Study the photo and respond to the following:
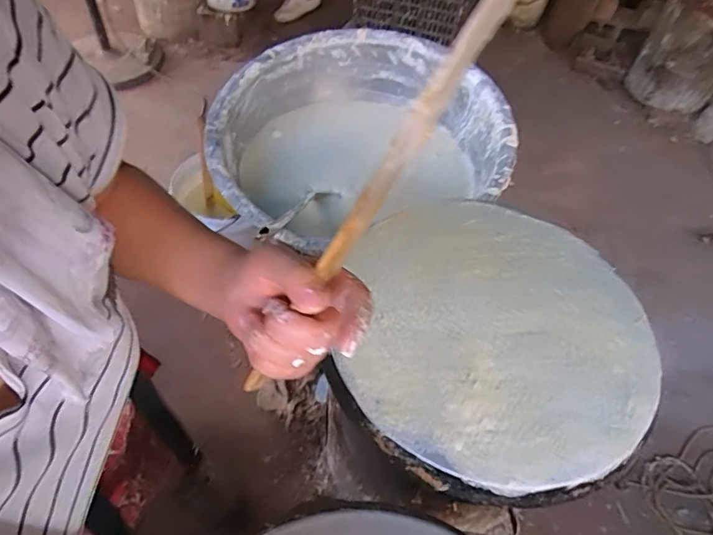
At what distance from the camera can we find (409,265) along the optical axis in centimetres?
60.0

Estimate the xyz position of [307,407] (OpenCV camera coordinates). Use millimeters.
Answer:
(-131, 375, 1299)

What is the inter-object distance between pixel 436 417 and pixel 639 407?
213mm

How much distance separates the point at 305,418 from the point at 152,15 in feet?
6.76

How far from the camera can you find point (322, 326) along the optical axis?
0.28 metres

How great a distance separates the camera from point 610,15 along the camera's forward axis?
7.649 feet

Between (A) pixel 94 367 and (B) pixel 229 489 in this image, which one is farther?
(B) pixel 229 489

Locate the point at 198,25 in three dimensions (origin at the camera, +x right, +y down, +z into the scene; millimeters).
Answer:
(-754, -1151, 2306)

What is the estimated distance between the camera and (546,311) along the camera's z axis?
553mm

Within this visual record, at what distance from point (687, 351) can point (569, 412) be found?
1.43 meters

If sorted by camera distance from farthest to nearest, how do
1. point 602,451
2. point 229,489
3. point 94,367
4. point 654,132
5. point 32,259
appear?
point 654,132 > point 229,489 > point 602,451 > point 94,367 > point 32,259

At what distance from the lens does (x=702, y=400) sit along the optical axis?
145.1 cm

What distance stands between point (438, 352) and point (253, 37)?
215.6 centimetres

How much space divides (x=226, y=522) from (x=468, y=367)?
883 mm

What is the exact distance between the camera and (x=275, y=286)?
29.1 cm

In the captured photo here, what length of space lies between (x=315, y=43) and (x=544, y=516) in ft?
4.05

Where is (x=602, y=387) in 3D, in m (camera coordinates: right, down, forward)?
(0.258, 0.125, 0.507)

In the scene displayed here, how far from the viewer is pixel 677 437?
4.358ft

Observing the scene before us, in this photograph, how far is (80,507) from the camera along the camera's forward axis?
299 mm

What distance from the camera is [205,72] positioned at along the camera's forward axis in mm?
2318

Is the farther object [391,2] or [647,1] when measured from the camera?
[647,1]

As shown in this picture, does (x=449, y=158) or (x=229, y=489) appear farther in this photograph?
(x=229, y=489)

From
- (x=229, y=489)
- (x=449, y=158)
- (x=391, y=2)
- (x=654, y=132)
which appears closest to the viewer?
(x=449, y=158)
